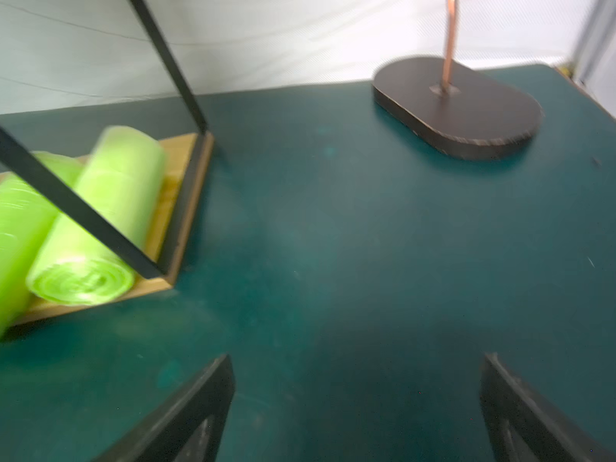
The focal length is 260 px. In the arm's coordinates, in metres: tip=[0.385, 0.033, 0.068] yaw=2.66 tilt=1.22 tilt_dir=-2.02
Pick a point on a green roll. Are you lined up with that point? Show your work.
Green roll: pixel (77, 272)
Spot straight below the gripper: (366, 411)
Error right in the picture ≈ -0.180 m
Error up in the picture ≈ 0.065 m
Picture right, in the arm's axes = (cos(yaw), sin(yaw)) = (cos(2.66), sin(2.66)) = (-0.886, 0.463)
Picture up, in the arm's axes = (-sin(yaw), cos(yaw)) = (-0.463, -0.886)
Move = error right × picture right + error up × picture up = -0.180 × (-0.886, 0.463) + 0.065 × (-0.463, -0.886) = (0.129, -0.141) m
New position = tip + move = (0.385, 0.033) + (0.129, -0.141) = (0.514, -0.108) m
Length of the move = √(0.129² + (-0.141)²) = 0.191 m
Lined up (within 0.02 m)? 0.191 ≥ 0.02, so no
